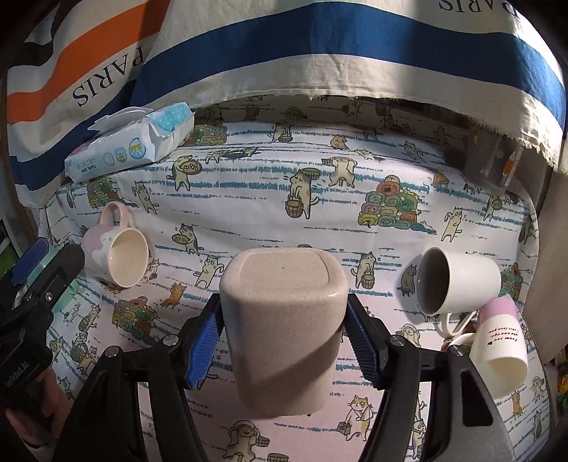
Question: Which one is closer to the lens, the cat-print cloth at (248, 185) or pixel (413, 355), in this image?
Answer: Weighing the cat-print cloth at (248, 185) against pixel (413, 355) for camera distance, the nearer is pixel (413, 355).

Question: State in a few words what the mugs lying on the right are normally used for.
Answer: Holding hot drinks

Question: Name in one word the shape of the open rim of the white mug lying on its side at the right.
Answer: Round

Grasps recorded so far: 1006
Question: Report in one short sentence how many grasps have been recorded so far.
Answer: So far, 1006 grasps have been recorded.

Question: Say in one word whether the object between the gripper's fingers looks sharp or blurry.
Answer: Sharp

